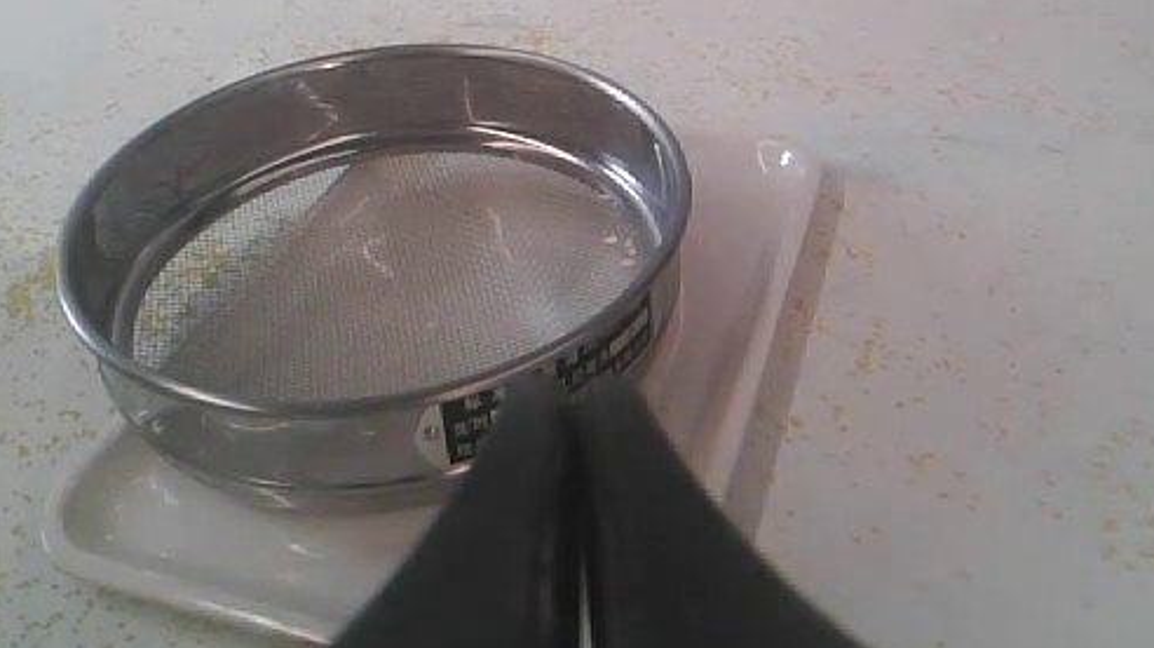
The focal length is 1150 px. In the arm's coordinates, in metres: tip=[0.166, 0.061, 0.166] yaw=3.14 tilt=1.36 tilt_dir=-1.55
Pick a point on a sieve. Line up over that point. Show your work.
Sieve: at (315, 271)
Going straight down, the gripper lands: below the picture
Error right in the picture ≈ -0.104 m
Error up in the picture ≈ 0.269 m
Picture right, in the arm's axes = (cos(yaw), sin(yaw)) = (cos(3.14), sin(3.14)) = (-1.000, 0.002)
Picture up, in the arm's axes = (-sin(yaw), cos(yaw)) = (-0.002, -1.000)
Move = error right * picture right + error up * picture up = -0.104 * (-1.000, 0.002) + 0.269 * (-0.002, -1.000) = (0.103, -0.269) m
New position = tip + move = (0.166, 0.061) + (0.103, -0.269) = (0.269, -0.208) m
Distance to move = sqrt(0.103^2 + (-0.269)^2) = 0.288 m
Lined up to begin with (within 0.02 m)? 0.288 >= 0.02, so no
